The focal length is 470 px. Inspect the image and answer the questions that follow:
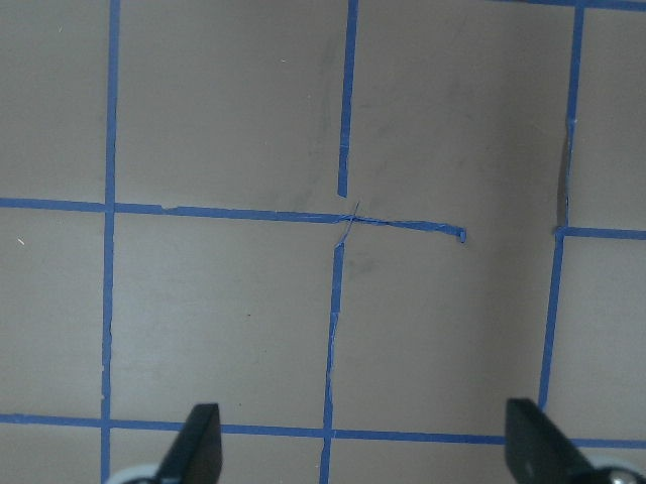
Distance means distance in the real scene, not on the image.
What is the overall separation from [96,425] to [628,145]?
25.41 inches

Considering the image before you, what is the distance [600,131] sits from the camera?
1.613 ft

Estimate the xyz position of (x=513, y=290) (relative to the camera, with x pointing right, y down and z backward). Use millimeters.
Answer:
(204, 51, -505)

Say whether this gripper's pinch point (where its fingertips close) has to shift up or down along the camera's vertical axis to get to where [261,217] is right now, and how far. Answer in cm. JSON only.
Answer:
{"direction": "up", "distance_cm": 8.6}

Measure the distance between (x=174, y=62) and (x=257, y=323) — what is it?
0.933 ft

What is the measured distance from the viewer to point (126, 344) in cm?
50.2

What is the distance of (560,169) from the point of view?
0.494 m

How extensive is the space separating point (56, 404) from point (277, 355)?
0.246m

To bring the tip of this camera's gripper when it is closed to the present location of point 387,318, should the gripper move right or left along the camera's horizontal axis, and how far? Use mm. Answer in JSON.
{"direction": "right", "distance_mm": 55}

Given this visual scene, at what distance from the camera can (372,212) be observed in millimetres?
495

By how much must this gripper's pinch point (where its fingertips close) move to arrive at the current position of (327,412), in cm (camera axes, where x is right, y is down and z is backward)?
(-0.9, 12.7, -35.3)

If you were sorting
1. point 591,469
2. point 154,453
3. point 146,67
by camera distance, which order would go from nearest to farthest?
point 591,469, point 146,67, point 154,453

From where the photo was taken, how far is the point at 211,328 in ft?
1.648

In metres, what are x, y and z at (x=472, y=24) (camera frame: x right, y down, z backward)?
(0.153, -0.226, -0.480)

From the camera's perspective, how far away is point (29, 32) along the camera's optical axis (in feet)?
1.549

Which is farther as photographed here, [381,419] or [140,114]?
[381,419]

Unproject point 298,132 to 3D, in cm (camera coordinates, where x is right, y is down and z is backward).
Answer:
(-2.7, -11.6, -48.6)

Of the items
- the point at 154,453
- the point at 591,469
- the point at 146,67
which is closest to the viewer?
the point at 591,469

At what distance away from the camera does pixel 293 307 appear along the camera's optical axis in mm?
502

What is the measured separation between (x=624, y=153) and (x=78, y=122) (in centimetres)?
57.2

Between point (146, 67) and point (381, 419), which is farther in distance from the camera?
point (381, 419)

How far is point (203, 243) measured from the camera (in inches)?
19.46

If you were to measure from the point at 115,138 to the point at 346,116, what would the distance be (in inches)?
9.44

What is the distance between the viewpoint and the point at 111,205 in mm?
489

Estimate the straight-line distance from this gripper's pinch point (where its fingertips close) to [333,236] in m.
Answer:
0.342

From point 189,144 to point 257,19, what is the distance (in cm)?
14.5

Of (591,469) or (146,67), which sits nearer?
(591,469)
